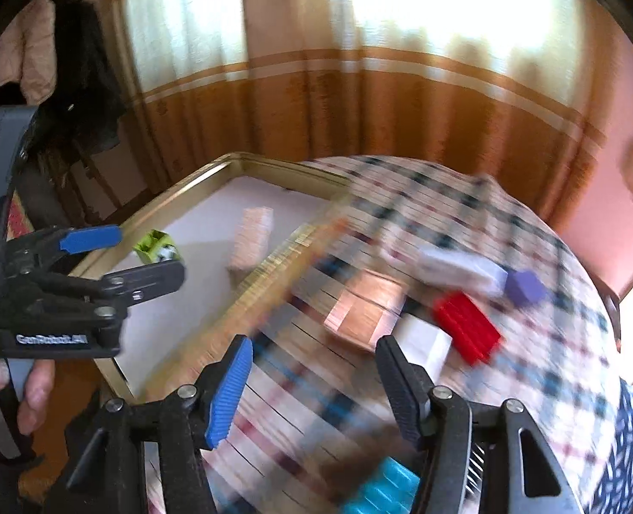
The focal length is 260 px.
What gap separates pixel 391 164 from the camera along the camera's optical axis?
1.277ft

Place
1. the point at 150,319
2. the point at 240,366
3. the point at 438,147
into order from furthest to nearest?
1. the point at 438,147
2. the point at 150,319
3. the point at 240,366

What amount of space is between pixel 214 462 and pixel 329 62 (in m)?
0.811

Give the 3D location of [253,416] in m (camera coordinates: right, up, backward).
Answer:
(-0.046, -0.115, -0.160)

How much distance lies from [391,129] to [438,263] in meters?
0.557

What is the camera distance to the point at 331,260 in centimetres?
26.6

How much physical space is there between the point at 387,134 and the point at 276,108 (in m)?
0.316

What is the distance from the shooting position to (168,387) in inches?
5.24

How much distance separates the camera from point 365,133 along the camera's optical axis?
0.651 metres

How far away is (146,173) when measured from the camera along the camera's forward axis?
1.422 metres

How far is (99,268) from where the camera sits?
0.745 feet

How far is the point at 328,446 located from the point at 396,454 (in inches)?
1.88

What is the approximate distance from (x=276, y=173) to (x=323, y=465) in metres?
0.325

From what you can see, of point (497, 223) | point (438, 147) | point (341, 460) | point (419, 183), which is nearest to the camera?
point (341, 460)

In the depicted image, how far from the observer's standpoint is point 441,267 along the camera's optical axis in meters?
0.201

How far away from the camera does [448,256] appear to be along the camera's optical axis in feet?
0.672

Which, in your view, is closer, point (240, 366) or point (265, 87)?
point (240, 366)

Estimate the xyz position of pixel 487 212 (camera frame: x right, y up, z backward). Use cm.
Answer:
(23.2, 6.4, -29.8)

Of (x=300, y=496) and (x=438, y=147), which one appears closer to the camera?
(x=300, y=496)

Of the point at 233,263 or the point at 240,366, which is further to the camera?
the point at 233,263

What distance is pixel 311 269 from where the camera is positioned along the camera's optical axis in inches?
10.16

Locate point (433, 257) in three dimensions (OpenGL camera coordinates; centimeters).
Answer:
(9.8, 0.0, -20.4)

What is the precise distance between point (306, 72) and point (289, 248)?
2.161ft
